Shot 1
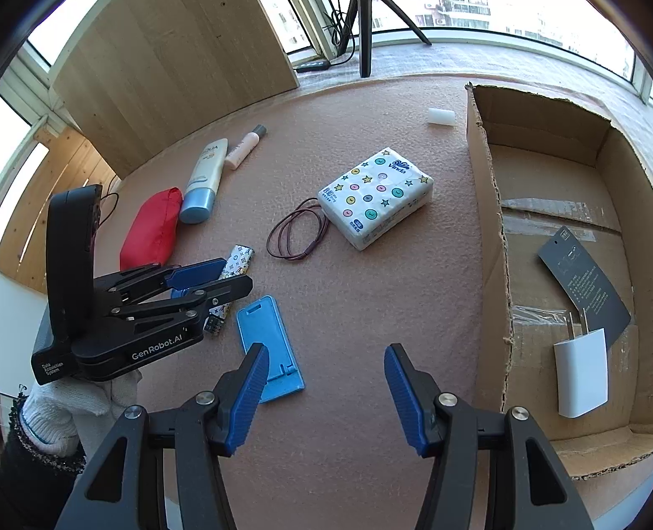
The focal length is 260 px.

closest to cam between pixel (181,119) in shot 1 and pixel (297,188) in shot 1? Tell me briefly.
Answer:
Pixel (297,188) in shot 1 is the nearer one.
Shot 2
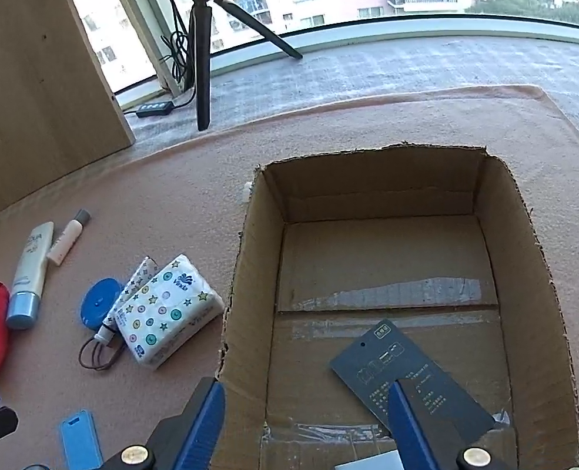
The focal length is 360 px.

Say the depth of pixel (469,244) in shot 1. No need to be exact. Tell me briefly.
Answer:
Estimated at 0.17 metres.
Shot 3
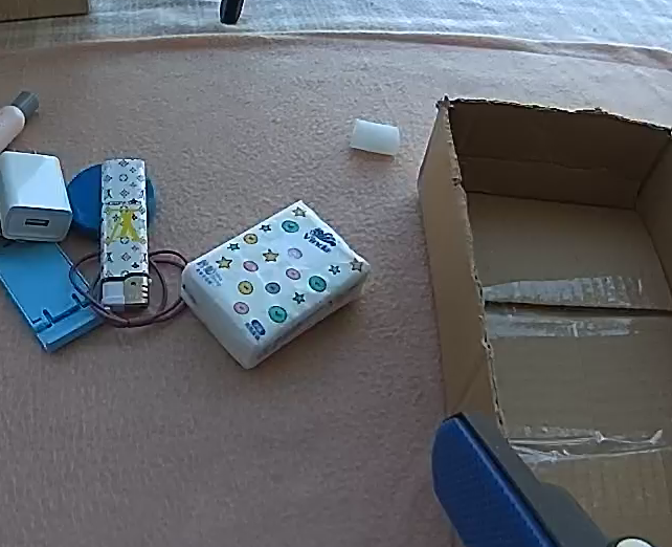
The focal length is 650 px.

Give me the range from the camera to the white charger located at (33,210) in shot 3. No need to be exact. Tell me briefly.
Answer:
The camera is 0.30 metres from the white charger located at (33,210) in shot 3.
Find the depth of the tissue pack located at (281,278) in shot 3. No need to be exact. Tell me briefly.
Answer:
Looks like 0.30 metres.
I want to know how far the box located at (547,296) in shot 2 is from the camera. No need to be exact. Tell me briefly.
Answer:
Close to 0.15 metres.
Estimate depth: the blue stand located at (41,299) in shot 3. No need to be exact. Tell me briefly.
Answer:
It's about 0.29 metres away.
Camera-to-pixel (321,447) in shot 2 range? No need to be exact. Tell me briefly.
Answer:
Somewhere near 0.19 metres.
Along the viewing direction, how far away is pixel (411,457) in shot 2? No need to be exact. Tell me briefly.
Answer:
Looks like 0.08 metres.
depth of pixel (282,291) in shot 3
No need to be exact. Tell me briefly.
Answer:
Roughly 0.29 metres from the viewpoint.
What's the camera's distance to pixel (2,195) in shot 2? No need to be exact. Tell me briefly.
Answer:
About 0.49 metres.
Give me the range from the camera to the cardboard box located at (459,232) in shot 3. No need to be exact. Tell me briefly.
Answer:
Looks like 0.29 metres.
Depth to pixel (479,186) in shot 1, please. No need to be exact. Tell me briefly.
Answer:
Close to 0.16 metres.
